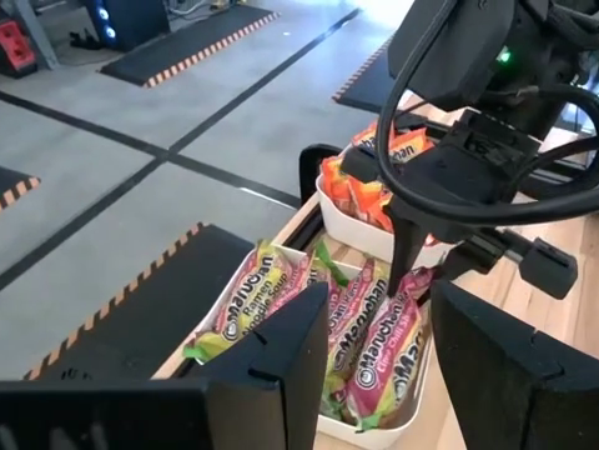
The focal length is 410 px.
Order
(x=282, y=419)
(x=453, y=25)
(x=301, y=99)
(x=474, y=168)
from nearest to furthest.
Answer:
(x=282, y=419), (x=453, y=25), (x=474, y=168), (x=301, y=99)

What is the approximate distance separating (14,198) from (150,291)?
98.5 cm

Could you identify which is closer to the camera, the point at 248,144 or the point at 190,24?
the point at 248,144

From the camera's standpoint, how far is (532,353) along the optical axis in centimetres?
6.2

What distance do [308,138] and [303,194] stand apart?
1.70m

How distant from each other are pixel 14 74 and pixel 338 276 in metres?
3.49

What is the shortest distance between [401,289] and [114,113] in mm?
2679

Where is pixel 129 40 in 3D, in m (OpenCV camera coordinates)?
(-1.338, -1.459, 3.345)

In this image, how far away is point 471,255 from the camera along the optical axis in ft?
0.91

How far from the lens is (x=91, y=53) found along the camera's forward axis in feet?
10.83

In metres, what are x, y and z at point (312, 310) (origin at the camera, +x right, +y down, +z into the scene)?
(0.003, 0.018, 0.086)

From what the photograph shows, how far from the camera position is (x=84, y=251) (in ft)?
5.70

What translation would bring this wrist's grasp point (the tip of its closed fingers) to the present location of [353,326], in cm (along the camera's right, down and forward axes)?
(2.3, 6.3, 22.1)

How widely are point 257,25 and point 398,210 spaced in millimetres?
3780

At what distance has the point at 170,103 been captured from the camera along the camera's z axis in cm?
266.7

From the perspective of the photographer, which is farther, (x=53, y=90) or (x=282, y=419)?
(x=53, y=90)

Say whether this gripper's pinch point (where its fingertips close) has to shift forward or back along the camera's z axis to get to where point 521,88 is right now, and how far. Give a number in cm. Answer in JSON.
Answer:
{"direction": "forward", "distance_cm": 10.7}

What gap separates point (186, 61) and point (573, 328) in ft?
10.59

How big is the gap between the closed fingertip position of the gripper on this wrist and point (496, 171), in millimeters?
177

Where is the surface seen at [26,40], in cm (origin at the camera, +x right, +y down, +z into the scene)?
(-187.6, -127.5, 299.4)

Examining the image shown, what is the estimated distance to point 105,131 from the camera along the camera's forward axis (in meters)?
2.43

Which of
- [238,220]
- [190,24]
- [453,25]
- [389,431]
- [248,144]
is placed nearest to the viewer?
[453,25]

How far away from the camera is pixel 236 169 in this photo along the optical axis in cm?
211.1

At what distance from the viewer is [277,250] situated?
0.42 m

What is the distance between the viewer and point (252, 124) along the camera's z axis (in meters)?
2.42

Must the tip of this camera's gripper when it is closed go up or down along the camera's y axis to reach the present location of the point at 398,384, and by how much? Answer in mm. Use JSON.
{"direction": "down", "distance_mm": 93}

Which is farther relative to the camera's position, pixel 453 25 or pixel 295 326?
pixel 453 25
